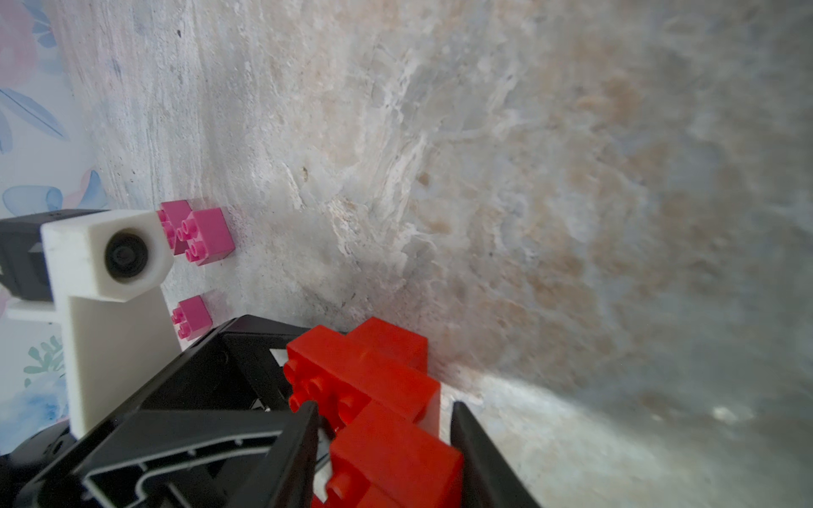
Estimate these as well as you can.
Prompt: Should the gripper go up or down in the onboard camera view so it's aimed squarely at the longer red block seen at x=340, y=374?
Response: up

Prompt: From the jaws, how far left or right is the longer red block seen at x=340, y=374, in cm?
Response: 1.7 cm left

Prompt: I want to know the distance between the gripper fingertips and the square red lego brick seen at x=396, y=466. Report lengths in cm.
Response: 2.6 cm

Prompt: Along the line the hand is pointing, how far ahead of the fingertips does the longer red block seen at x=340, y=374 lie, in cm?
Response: 0.6 cm

